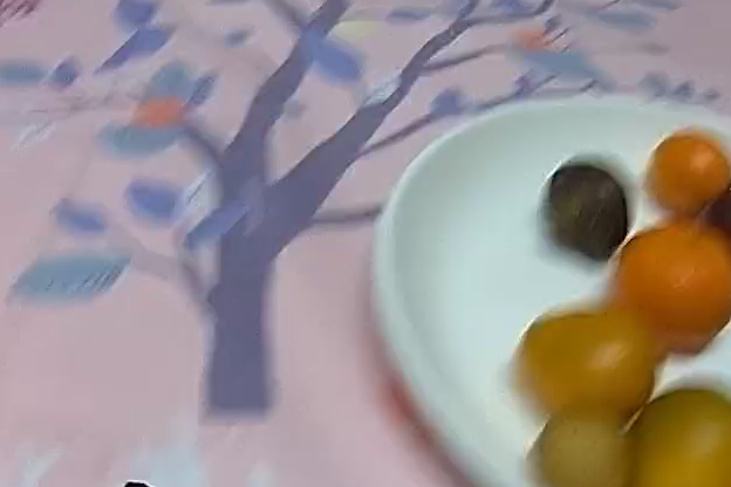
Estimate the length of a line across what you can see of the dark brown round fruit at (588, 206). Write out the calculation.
True span ≈ 3.5 cm
Endpoints: (570, 250), (605, 168)
Apparent span = sqrt((605 - 570)^2 + (250 - 168)^2) = 89 px
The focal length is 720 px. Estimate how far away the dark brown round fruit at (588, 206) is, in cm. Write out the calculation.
Depth = focal length * true span / apparent span = 720 * 3.5 / 89 = 28.3 cm
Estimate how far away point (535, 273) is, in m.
0.266
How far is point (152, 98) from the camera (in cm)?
32.2
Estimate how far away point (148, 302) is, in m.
0.235
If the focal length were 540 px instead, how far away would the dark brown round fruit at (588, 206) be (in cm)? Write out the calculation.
Depth = focal length * true span / apparent span = 540 * 3.5 / 89 = 21.2 cm
